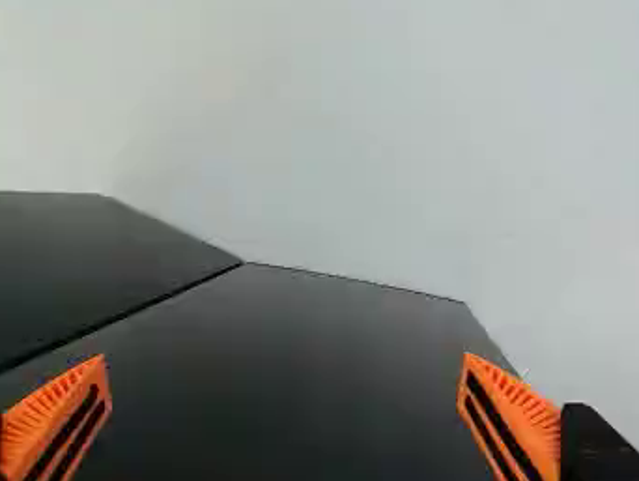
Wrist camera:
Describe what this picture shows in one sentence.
Two orange gripper fingers reach in over dark, flat panels with angled edges, with a plain pale grey surface beyond them.
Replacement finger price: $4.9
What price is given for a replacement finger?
The replacement finger is priced at $4.9.
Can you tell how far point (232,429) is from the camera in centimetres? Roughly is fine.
30
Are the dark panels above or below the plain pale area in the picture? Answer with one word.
Below
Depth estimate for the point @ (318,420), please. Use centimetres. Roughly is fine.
34
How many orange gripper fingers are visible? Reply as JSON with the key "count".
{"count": 2}
